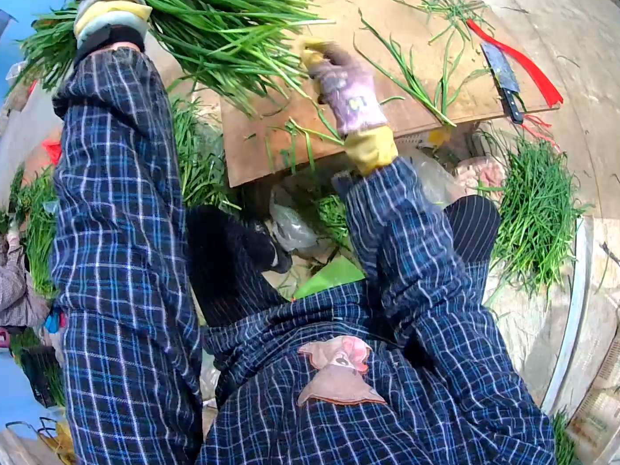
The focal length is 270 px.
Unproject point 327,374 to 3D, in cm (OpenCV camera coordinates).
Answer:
(1.6, 12.6, 21.9)

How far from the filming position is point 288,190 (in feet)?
2.84

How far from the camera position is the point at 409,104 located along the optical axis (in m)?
0.52

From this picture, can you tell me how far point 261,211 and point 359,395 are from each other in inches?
32.41

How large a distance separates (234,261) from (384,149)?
34.7 cm

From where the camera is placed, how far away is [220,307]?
477 millimetres

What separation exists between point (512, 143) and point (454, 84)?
0.53 metres

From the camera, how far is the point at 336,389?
0.19 meters

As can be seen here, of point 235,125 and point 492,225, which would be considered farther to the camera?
point 235,125

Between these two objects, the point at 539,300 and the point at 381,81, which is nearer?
the point at 381,81

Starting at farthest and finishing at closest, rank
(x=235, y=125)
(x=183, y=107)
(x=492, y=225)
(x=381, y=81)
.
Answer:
(x=183, y=107), (x=235, y=125), (x=381, y=81), (x=492, y=225)

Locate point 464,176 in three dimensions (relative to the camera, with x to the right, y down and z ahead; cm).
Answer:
(52.0, -18.6, 78.8)

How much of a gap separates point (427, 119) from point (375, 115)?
1.000 ft

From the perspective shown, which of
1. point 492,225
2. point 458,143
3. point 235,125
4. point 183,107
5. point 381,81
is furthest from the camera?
point 458,143

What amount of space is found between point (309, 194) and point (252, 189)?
26.2cm

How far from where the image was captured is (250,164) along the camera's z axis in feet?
1.94

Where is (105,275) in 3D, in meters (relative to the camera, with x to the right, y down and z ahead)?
(-0.120, 0.025, 0.124)

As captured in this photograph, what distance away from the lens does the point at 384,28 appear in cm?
54.6

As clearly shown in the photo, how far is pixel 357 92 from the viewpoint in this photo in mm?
272

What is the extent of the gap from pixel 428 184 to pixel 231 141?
560mm

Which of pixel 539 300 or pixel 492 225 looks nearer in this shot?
pixel 492 225

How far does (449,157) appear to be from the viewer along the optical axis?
33.04 inches

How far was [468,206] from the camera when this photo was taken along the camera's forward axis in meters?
0.41
